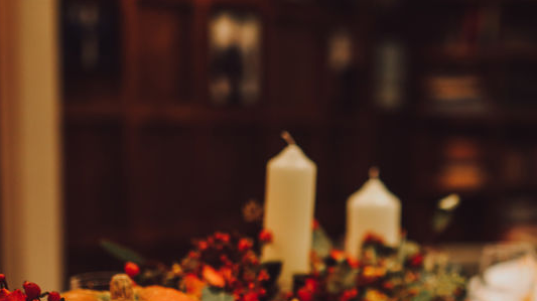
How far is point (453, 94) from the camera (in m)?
5.770
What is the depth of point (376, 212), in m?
1.545
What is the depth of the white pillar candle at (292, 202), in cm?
129.8
